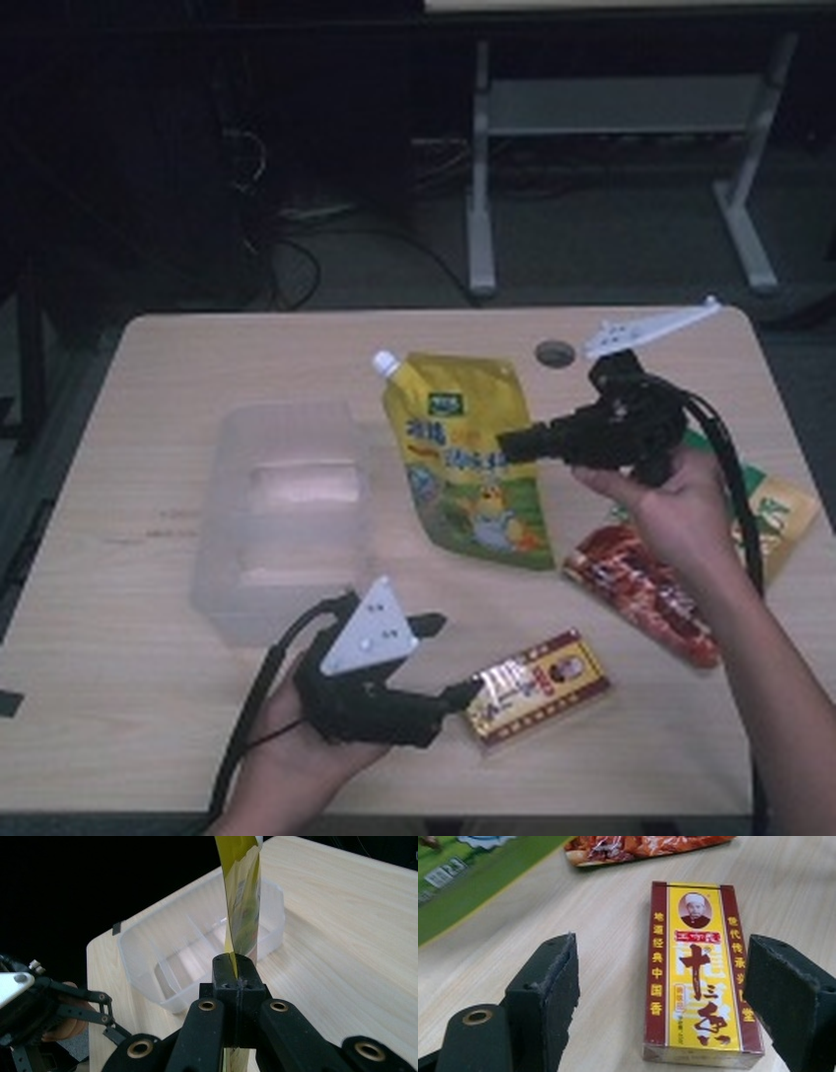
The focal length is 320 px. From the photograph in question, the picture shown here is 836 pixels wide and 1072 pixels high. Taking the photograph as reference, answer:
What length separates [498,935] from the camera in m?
0.225

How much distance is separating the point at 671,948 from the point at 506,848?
0.110 meters

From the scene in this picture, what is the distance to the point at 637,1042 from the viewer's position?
0.180m

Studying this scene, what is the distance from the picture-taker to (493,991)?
0.198m

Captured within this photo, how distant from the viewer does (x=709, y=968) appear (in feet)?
0.584

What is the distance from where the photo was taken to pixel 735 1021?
15.9 centimetres

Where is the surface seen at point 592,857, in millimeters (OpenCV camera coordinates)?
(-29, -83, 264)

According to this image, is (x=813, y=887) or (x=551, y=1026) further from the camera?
(x=813, y=887)

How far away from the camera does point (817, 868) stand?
26.9 centimetres

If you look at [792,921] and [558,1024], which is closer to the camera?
[558,1024]

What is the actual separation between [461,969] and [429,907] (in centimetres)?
4.7

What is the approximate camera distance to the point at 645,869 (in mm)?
266

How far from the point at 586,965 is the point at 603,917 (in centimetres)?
4.4

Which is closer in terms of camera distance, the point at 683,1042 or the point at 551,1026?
the point at 551,1026

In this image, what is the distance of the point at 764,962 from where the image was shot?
92 millimetres

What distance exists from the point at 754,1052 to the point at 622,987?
0.085 m

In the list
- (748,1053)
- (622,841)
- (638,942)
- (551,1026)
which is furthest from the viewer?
(622,841)

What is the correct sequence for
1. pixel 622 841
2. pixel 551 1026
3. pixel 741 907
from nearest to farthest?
pixel 551 1026, pixel 741 907, pixel 622 841

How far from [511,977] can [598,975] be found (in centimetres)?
5.6

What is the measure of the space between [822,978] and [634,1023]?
125 mm

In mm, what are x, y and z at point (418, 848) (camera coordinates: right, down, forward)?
(-109, -55, 163)

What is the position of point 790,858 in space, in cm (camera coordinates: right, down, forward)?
(14.9, -8.7, 27.7)

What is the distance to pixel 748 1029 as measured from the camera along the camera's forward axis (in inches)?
6.17
